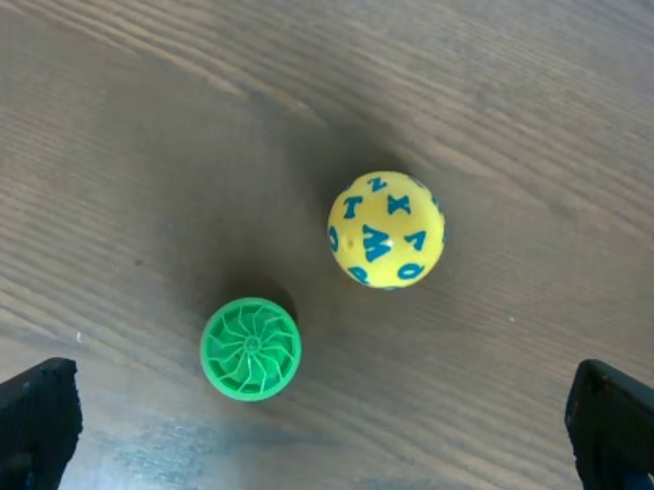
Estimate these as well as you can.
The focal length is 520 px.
Say whether the arm needs to shift left or right to align with the yellow ball.

Right

Work out how far the yellow ball is from the camera's viewpoint.

25.8cm

How far does the hand need to go straight ahead to be even with the green ribbed disc?

13.2cm

how much to nudge the hand left or right for the green ribbed disc

Left 3.3cm

